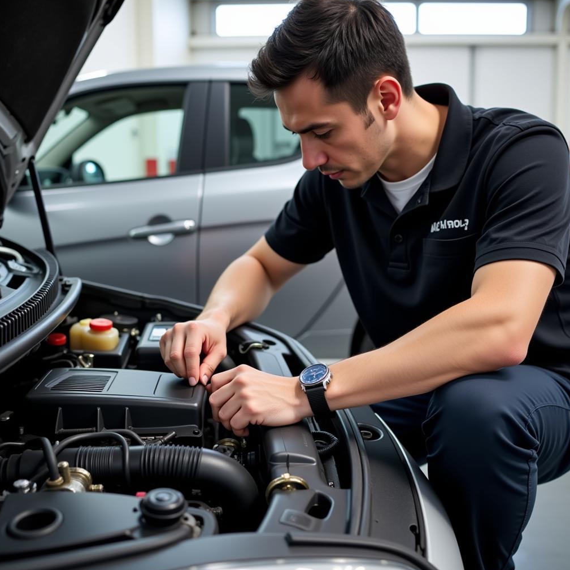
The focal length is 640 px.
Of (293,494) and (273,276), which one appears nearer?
(293,494)

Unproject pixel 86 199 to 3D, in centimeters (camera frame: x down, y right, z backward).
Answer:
(-32, -73, -237)

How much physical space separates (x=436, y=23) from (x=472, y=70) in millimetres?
811

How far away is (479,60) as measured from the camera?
8664mm

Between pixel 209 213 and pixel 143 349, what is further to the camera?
pixel 209 213

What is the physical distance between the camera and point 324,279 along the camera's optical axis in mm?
2406

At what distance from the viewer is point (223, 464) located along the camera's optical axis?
35.4 inches

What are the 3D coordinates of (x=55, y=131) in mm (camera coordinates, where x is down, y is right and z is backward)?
(-1593, -2377, -6654)

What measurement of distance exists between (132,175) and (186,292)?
4.33 metres

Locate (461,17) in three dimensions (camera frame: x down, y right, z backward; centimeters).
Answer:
(-365, 241, -876)

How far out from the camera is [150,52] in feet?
20.7

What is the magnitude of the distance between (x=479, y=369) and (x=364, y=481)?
30 cm

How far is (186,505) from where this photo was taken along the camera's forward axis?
74 cm

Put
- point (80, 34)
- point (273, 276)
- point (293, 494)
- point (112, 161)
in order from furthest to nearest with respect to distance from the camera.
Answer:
point (112, 161), point (273, 276), point (80, 34), point (293, 494)

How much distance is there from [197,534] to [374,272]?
85cm

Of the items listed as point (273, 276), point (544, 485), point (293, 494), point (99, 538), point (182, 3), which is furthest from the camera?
point (182, 3)

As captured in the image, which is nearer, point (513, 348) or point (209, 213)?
point (513, 348)

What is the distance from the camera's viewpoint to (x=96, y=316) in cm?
157

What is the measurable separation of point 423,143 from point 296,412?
66 centimetres

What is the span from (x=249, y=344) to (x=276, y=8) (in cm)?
813

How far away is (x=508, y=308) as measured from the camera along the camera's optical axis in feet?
3.36

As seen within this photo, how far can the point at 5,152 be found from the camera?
4.38 feet

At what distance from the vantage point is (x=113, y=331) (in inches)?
54.2
